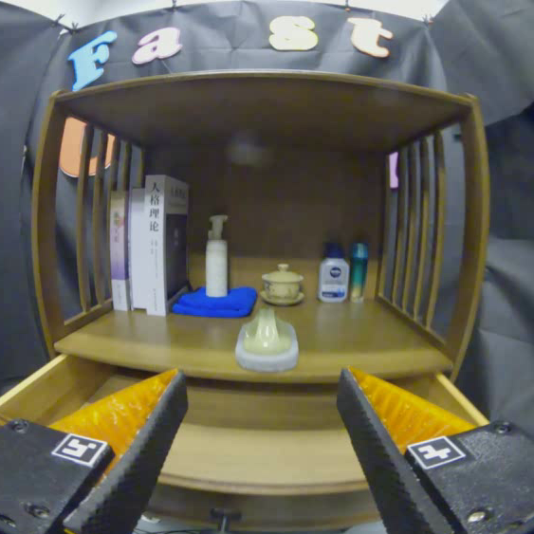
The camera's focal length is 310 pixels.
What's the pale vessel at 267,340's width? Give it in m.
0.072 m
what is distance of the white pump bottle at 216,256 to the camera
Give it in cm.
60.6 cm
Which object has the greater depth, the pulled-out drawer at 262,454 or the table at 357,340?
The table
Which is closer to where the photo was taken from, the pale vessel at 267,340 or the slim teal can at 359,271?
The pale vessel
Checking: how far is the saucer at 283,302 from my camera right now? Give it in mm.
587 mm
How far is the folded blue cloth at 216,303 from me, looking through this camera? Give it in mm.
524 mm
